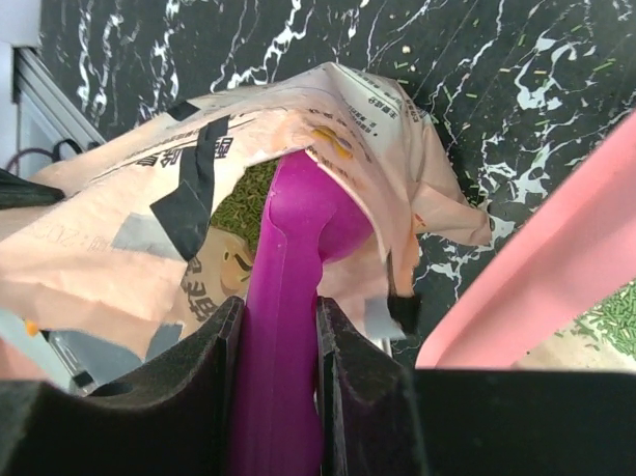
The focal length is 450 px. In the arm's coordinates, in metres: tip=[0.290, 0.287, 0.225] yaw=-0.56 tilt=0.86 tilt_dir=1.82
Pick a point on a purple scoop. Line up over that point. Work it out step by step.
Purple scoop: at (294, 270)
Spot straight below the gripper: (347, 273)
Gap right in the picture ≈ 0.007 m, after correcting for the viewing angle (in raw pixels, the point is left of the landing spot)
Gap up in the picture ≈ 0.015 m
Picture right, in the arm's axes = (cos(yaw), sin(yaw)) = (cos(-0.56), sin(-0.56)) = (0.847, -0.531)
Picture up, in the arm's axes = (-sin(yaw), cos(yaw)) = (0.531, 0.847)
Move = gap right × picture right + gap up × picture up = 0.007 × (0.847, -0.531) + 0.015 × (0.531, 0.847) = (0.014, 0.009) m
Goal = tip + move = (0.290, 0.287) + (0.014, 0.009) = (0.304, 0.296) m
Length of the move = √(0.014² + 0.009²) = 0.017 m
Lined up before the move (within 0.02 m)? 0.017 < 0.02, so yes
